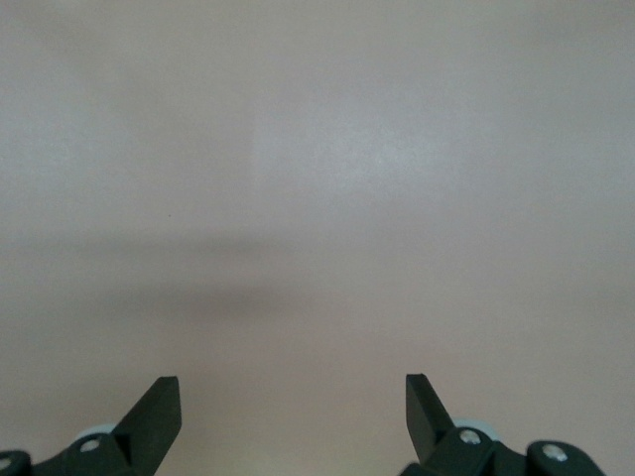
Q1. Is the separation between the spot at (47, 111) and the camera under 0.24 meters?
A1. No.

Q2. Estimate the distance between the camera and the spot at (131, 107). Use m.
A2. About 0.584 meters.

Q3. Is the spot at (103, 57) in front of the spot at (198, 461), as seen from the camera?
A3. Yes.

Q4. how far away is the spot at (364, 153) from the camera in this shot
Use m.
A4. About 0.609 meters.

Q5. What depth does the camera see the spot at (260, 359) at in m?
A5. About 0.645 meters.

